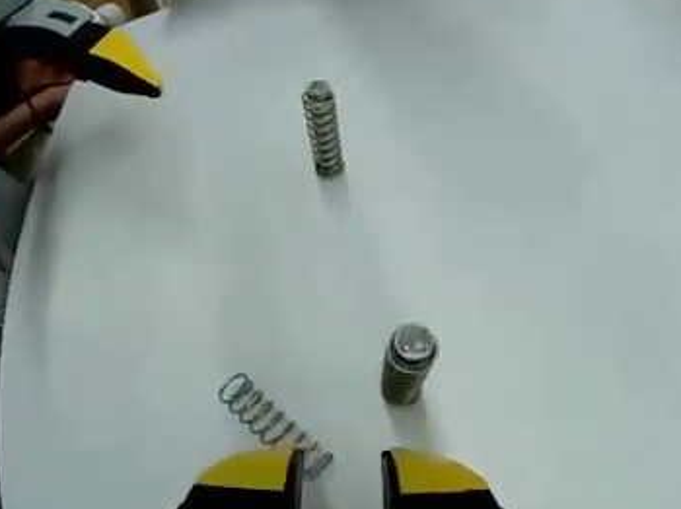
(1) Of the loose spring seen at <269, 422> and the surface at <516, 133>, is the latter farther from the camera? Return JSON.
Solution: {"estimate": true}
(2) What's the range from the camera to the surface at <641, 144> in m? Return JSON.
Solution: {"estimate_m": 0.236}
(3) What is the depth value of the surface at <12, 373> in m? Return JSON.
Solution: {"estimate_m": 0.175}
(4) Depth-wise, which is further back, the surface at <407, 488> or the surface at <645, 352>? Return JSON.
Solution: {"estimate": "surface at <645, 352>"}
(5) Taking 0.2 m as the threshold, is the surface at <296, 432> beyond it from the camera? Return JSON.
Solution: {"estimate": false}
